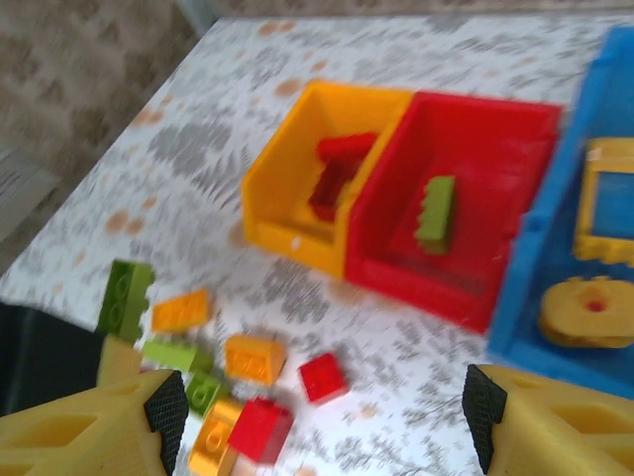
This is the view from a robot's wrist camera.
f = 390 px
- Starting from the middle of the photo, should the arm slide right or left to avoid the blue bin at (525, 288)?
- Left.
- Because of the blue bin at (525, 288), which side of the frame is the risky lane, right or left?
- Right.
